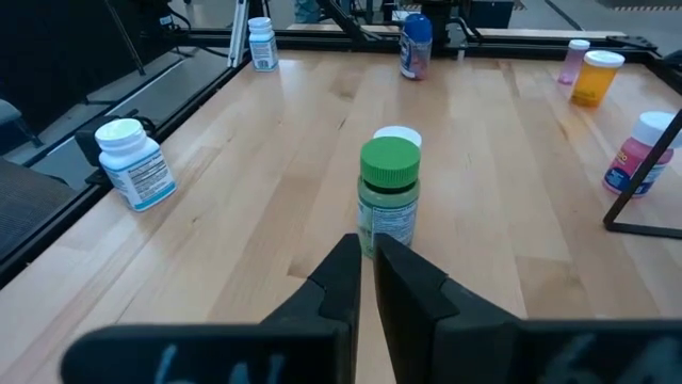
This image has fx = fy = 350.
Is the green bottle located on the left relative to the gripper in this image? Answer yes or no. -> no
Would the hand remain short of the green bottle following a 0.06 metres forward move along its axis? Answer yes or no. -> yes
